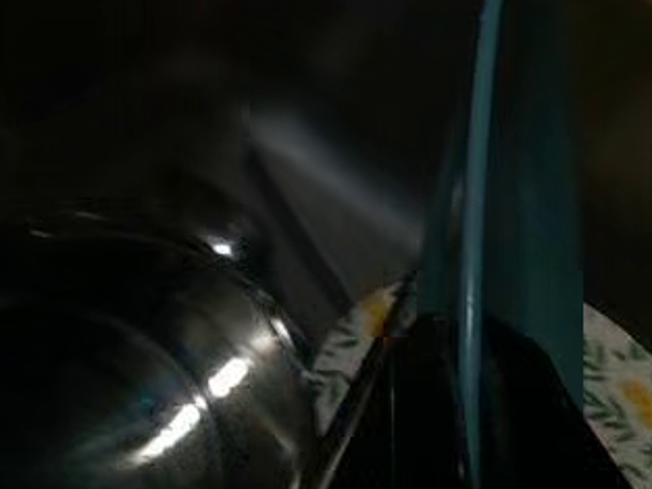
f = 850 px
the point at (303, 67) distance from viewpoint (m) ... 0.423
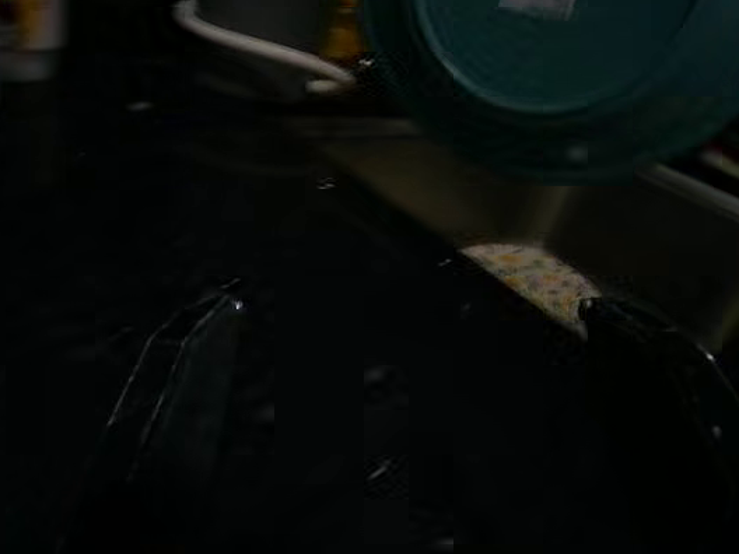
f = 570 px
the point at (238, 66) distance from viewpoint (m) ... 0.460
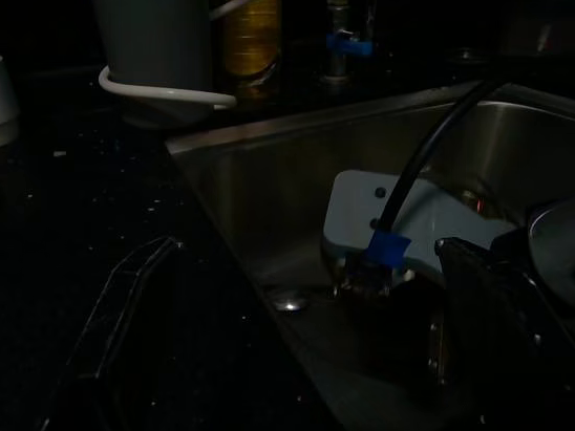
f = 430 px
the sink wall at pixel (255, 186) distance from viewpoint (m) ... 0.507
